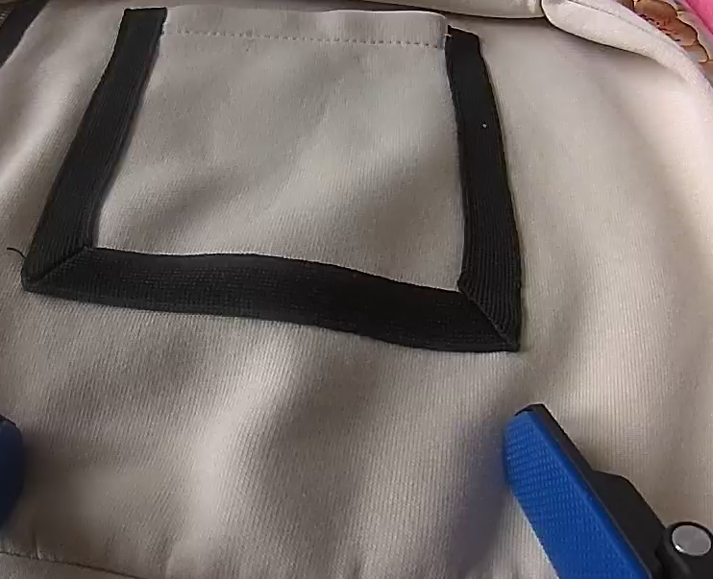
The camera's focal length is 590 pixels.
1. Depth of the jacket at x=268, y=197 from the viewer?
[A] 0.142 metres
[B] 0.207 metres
A
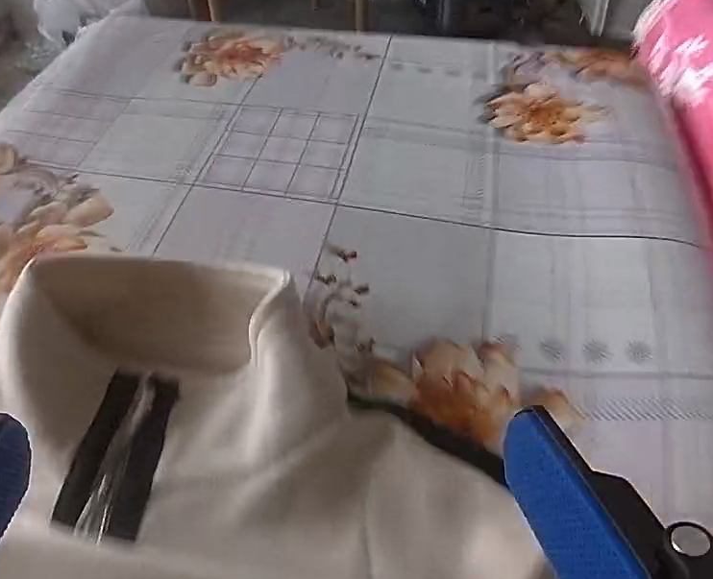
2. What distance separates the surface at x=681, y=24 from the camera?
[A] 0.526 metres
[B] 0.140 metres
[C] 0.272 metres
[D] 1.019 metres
A
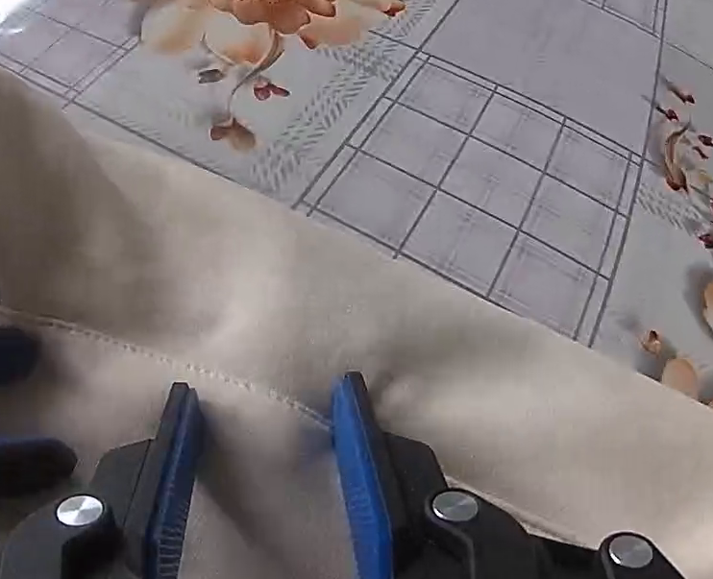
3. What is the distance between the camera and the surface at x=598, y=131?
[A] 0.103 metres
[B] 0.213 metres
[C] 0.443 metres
B
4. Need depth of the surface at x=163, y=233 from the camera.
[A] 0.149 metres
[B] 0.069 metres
A
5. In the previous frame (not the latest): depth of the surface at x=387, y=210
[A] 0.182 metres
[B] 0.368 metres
B
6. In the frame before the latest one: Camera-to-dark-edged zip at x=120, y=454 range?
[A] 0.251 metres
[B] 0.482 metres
A
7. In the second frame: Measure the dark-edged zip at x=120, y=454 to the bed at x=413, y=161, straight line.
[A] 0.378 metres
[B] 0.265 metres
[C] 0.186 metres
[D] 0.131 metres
B
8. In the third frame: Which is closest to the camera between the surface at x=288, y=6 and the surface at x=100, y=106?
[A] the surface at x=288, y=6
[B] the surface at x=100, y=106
B
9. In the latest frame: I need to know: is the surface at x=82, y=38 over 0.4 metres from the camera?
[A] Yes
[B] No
B
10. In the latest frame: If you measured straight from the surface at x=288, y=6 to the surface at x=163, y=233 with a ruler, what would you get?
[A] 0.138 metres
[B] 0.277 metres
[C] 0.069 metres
A
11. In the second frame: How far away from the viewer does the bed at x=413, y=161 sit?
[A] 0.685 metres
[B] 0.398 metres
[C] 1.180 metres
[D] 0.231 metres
B
